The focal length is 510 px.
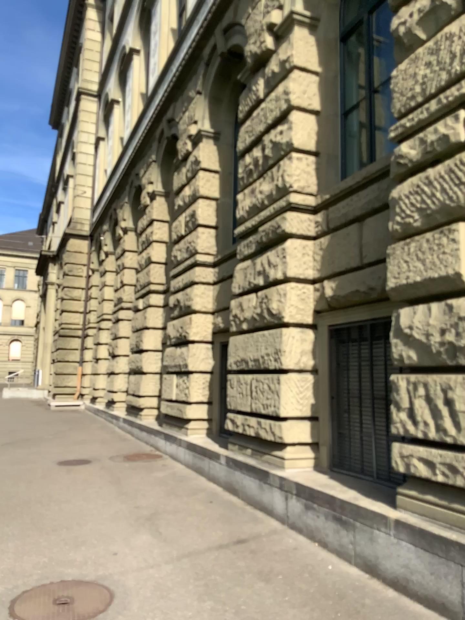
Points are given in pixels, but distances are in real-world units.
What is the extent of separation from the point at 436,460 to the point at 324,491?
1.17m

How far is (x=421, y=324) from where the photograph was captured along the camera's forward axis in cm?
365

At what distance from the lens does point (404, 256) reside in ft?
12.6

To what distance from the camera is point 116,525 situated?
4.62m

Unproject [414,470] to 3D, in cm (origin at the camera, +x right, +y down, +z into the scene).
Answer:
(130, 119, 364)

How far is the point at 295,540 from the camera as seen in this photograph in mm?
4445

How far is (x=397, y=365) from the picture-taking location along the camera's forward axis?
390cm

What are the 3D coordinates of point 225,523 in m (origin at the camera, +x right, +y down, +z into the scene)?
(-0.06, 2.03, 4.72)

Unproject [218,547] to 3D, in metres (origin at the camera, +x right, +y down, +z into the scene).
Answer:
(-0.11, 2.01, 4.21)

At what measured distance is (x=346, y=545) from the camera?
13.2 ft

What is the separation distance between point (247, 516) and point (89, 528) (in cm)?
146

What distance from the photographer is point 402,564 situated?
346 cm

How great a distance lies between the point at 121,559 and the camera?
156 inches

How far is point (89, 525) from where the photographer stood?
4609 millimetres
